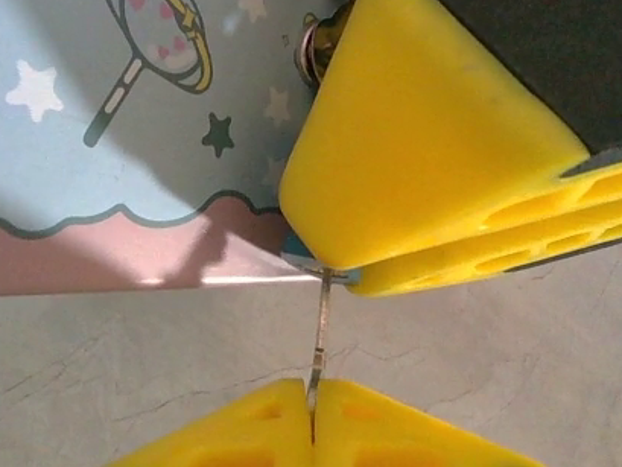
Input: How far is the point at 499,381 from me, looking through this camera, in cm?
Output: 28.9
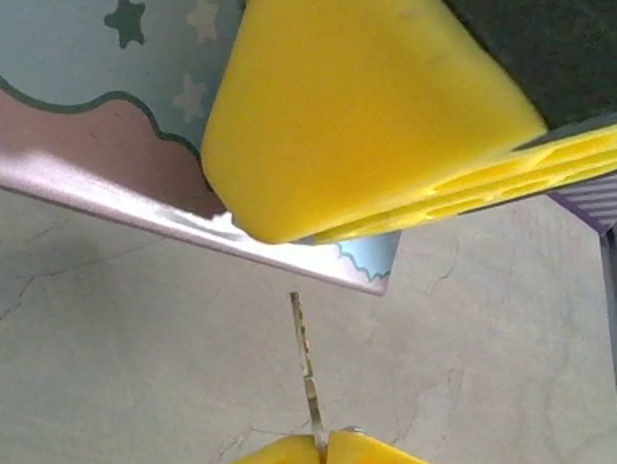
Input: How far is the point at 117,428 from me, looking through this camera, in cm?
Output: 18.1
